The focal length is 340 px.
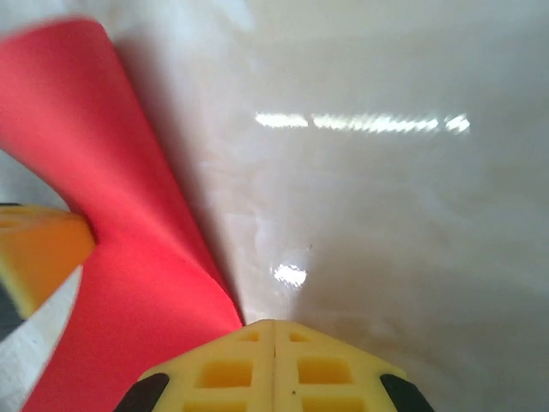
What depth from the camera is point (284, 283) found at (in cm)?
9.5

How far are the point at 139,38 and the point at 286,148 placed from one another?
0.060 meters

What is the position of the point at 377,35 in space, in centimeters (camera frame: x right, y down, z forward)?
(2.0, -3.4, 6.6)

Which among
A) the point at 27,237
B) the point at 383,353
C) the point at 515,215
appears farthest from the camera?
the point at 27,237

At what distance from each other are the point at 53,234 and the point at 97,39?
74mm

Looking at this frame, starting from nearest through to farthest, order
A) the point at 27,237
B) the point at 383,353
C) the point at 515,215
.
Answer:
the point at 515,215, the point at 383,353, the point at 27,237

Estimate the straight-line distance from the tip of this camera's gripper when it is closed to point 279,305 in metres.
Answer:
0.009

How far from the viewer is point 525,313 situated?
0.210 ft

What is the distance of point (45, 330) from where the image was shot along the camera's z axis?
0.704 feet

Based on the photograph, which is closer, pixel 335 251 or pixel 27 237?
pixel 335 251

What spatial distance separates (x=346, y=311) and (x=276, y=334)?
1.9 centimetres

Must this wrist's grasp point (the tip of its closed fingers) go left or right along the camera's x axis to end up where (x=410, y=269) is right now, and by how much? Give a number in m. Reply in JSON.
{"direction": "right", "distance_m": 0.029}

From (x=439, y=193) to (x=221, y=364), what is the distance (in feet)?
0.186

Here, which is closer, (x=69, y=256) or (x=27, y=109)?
(x=27, y=109)

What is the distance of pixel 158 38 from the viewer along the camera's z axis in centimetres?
9.7

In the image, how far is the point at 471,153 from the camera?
6.2cm

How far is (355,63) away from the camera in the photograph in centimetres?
6.9

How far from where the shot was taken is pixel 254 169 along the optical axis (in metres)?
0.090

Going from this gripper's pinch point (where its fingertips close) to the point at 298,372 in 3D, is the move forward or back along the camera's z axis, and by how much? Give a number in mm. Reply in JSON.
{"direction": "back", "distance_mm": 27}

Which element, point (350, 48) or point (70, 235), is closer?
point (350, 48)

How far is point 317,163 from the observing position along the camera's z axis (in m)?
0.080

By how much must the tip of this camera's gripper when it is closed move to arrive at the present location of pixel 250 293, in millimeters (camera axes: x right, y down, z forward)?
(-8, -9, 10)

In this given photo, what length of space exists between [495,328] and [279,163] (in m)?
0.059

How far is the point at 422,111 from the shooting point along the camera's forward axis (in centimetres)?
6.5

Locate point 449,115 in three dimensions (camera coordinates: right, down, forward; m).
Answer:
(0.033, -0.018, 0.062)

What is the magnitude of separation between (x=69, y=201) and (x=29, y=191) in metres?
0.055

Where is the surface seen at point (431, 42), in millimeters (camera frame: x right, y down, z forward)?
(29, -31, 61)
